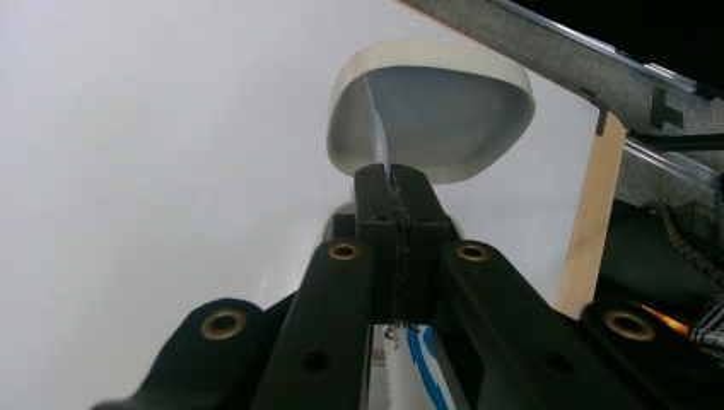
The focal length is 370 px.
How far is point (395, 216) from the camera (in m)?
0.092
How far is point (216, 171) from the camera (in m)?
0.276
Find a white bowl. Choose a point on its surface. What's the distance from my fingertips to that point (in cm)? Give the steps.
Where the fingertips would meet: at (395, 211), depth ≈ 11.2 cm
White bowl: at (432, 117), depth ≈ 14.4 cm
Ahead = object depth - fingertip depth = 14.4 - 11.2 = 3.2 cm
Right of the fingertips ≈ 1.8 cm
Down from the fingertips ≈ -3.6 cm
Total distance = √(ahead² + right² + down²) = √(3.2² + 1.8² + (-3.6)²) = 5.1 cm
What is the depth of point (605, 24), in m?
1.234
